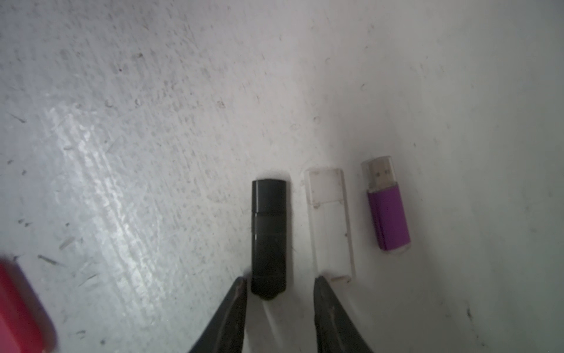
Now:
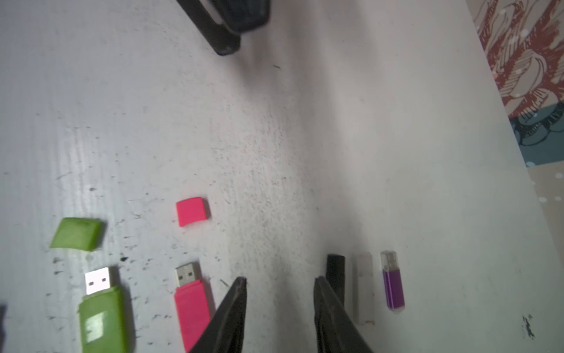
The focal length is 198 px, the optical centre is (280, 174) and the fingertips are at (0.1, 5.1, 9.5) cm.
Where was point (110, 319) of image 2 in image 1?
out of view
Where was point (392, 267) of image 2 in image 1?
[382, 184]
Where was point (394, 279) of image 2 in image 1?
[388, 203]
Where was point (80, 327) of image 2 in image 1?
out of view
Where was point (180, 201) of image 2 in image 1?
out of view
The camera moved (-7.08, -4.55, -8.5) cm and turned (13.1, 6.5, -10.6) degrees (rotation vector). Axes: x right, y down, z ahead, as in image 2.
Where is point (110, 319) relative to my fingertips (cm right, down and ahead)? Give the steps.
In image 1: out of view, so can't triangulate
Estimated depth ≈ 11.8 cm
Right of the camera ≈ -10.1 cm
Down from the camera ≈ 8.1 cm
From the fingertips = (right, down, depth) - fingertips = (-10.1, 8.1, 11.8) - (0.1, 5.1, 9.5) = (-10.2, 3.0, 2.3) cm
Would closing now pinch that exact spot? no
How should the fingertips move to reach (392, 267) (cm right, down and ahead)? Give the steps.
In image 1: (382, 184)
Lens distortion: small
Corrected for the turn = (382, 184) rotated by (-13.1, -6.5, 10.6) degrees = (352, 246)
Disparity in x = 352 - 392 = -40 px
Pixels from centre = 352 - 280 = 72 px
Depth = (focal length · move right - pixels from centre · move ahead) / disparity = (198 · (-7.08) - 72 · (-8.5)) / (-40) = (-1401.84 - (-612)) / (-40) = -789.84 / (-40) = 19.7 cm
Right of the camera ≈ 11.1 cm
Down from the camera ≈ 8.6 cm
From the fingertips = (right, down, depth) - fingertips = (11.1, 8.6, 19.7) - (0.1, 5.1, 9.5) = (11.0, 3.5, 10.2) cm
Would closing now pinch that exact spot? no
